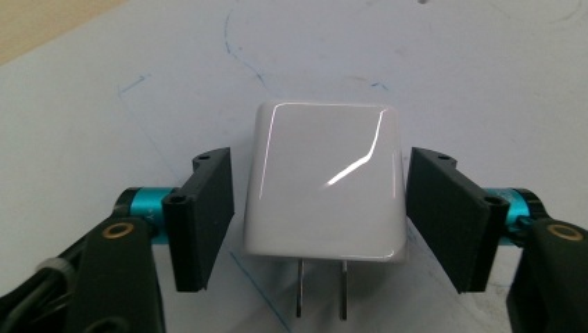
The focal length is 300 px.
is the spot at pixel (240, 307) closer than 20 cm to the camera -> yes
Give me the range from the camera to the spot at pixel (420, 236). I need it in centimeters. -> 9.2 cm
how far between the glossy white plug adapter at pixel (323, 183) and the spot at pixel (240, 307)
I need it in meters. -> 0.051 m
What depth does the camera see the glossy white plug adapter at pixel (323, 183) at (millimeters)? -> 85 mm
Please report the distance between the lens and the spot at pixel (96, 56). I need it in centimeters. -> 14.0 cm
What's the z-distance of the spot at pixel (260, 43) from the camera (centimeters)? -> 13.8 cm
